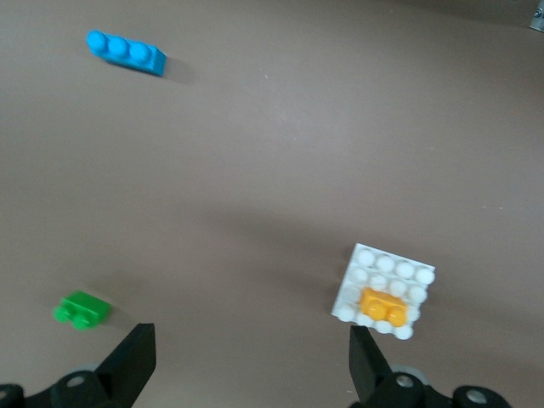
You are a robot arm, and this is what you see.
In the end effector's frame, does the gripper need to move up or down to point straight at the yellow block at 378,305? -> Down
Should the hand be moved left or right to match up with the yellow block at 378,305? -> right
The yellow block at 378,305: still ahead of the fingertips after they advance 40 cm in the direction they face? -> No
